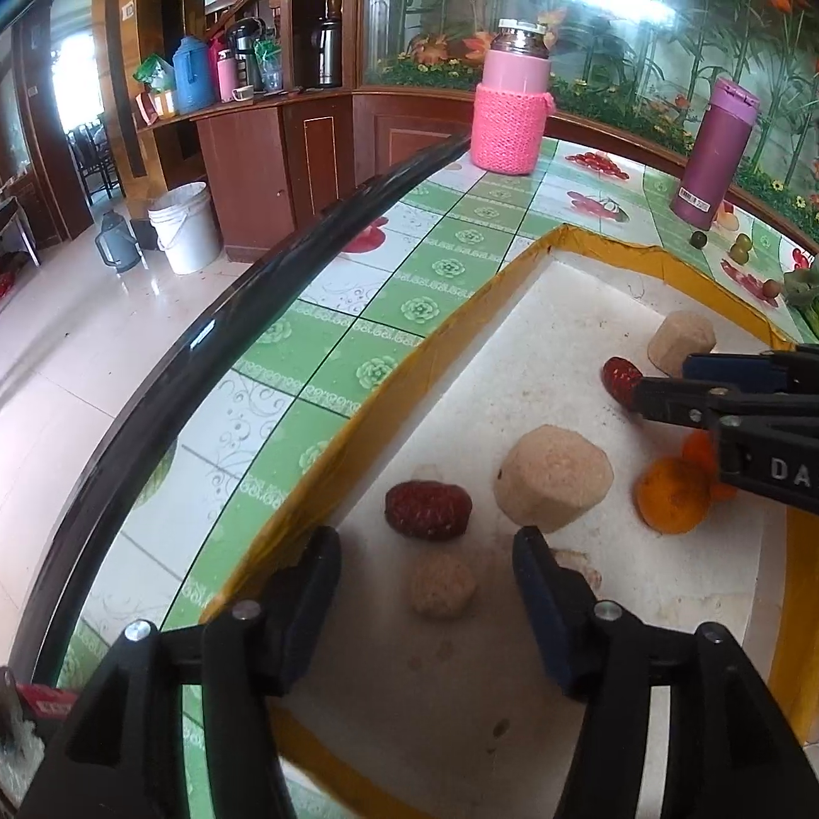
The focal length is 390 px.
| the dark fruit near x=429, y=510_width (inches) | 0.8 |
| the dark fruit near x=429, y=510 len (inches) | 1.1 |
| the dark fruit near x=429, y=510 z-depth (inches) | 4.9 |
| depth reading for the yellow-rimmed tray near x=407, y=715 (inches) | 4.0 |
